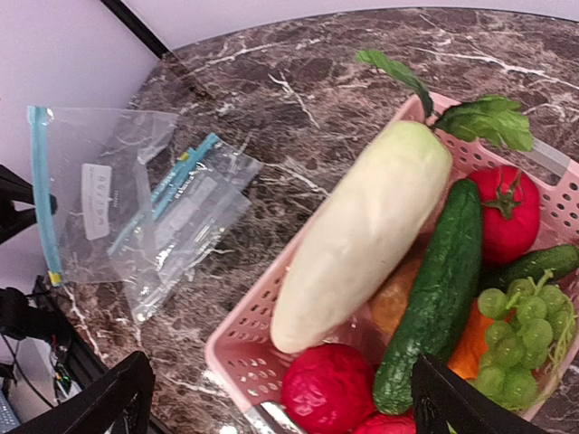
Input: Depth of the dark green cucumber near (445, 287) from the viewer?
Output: 6.6 inches
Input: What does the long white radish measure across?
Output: 2.4 inches
